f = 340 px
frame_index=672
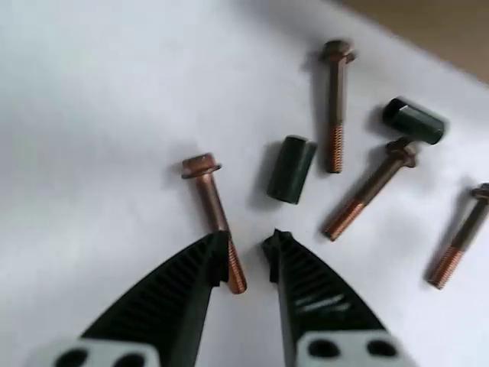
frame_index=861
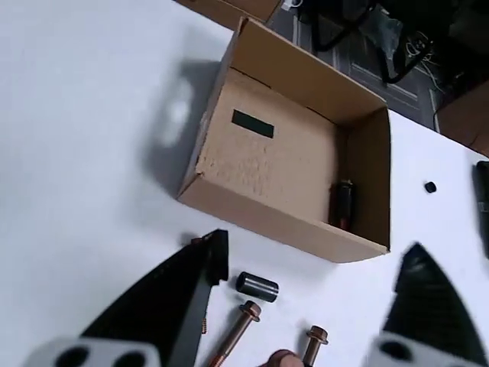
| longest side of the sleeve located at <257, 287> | 37 mm |
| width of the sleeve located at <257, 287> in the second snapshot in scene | 16 mm |
